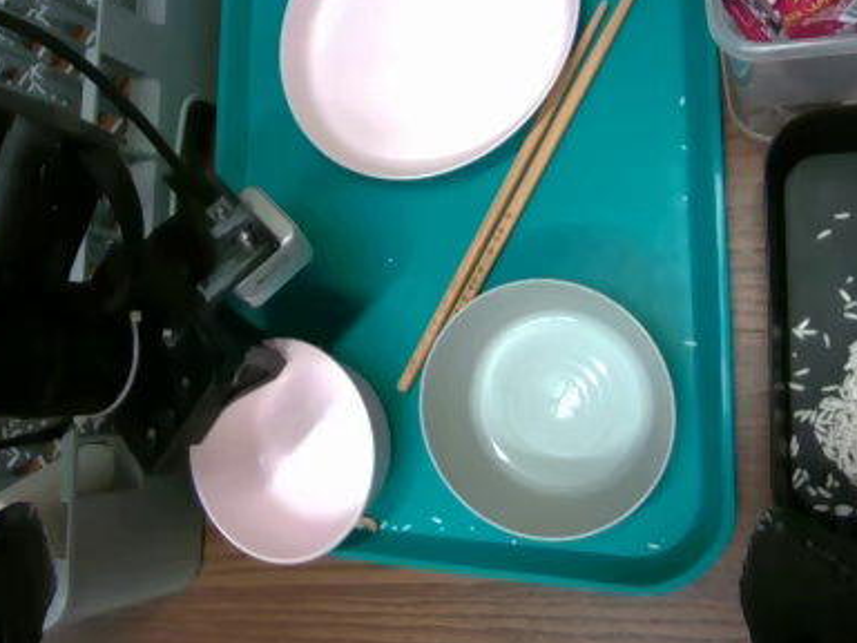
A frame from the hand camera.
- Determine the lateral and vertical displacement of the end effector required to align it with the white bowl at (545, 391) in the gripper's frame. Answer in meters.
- 0.078 meters to the right / 0.139 meters down.
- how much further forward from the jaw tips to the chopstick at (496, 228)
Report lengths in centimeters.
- Roughly 30.7 centimeters.
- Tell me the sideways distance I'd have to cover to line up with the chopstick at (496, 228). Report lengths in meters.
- 0.055 meters to the right.
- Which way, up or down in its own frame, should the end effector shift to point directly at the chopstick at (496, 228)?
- Down.
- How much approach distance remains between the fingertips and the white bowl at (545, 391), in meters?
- Roughly 0.249 meters.
